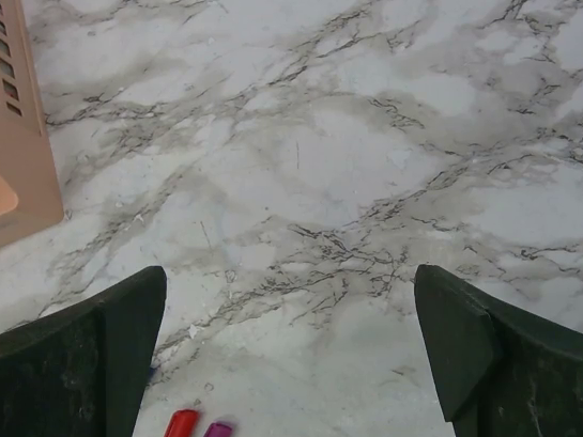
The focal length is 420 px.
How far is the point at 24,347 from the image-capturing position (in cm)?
8.0

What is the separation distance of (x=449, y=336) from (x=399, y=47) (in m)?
0.239

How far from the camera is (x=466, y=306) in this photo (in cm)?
10.0

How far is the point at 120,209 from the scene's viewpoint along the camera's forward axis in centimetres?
31.0

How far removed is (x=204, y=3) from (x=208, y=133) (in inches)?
4.38

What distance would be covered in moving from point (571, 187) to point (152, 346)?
0.253 metres

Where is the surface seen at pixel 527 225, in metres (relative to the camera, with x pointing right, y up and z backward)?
(0.145, -0.005, -0.251)

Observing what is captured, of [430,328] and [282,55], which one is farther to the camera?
[282,55]

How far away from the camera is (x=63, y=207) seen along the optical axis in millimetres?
320

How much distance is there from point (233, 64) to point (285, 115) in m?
0.060

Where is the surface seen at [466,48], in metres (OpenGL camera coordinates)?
(0.120, 0.117, -0.283)

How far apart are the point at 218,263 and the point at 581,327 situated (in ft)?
0.738

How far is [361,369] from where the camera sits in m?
0.253

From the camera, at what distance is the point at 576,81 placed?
0.264m

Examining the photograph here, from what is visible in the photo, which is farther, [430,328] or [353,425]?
[353,425]

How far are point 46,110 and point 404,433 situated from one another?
35.2cm

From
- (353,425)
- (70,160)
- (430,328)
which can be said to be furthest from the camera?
(70,160)

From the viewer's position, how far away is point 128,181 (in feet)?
1.029

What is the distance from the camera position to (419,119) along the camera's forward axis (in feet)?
0.916

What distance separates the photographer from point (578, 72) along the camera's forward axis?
265 millimetres

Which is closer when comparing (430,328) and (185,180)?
(430,328)

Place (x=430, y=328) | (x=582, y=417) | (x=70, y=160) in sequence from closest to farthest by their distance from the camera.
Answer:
(x=582, y=417)
(x=430, y=328)
(x=70, y=160)

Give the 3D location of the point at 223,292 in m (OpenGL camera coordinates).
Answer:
(-0.045, -0.049, -0.281)
